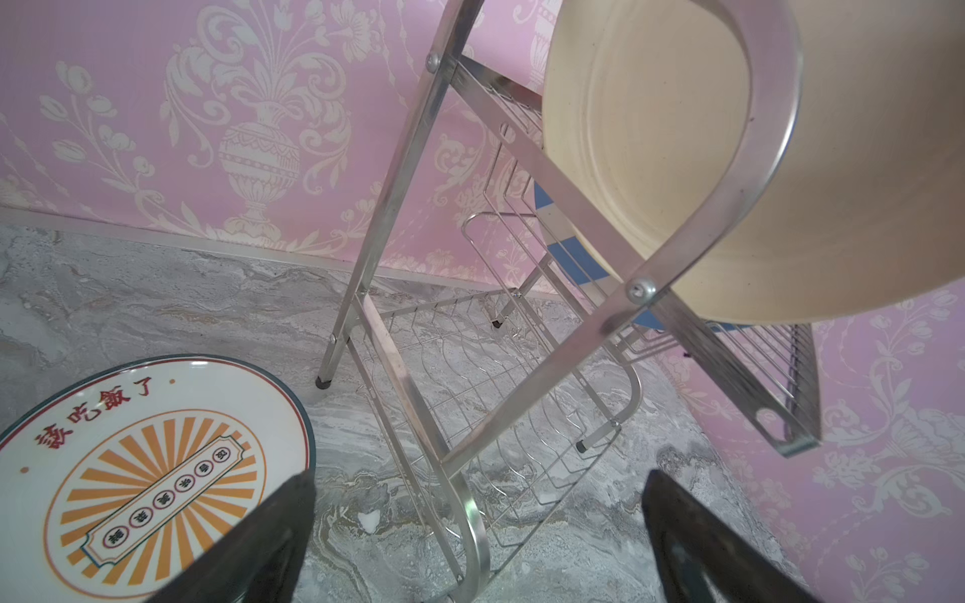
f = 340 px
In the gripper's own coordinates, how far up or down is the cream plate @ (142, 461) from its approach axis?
140 millimeters down
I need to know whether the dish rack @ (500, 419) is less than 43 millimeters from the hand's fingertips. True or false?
false
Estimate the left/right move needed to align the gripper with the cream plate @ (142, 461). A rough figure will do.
264 millimeters to the left
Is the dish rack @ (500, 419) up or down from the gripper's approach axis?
down
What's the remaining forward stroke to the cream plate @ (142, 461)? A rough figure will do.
119 millimeters
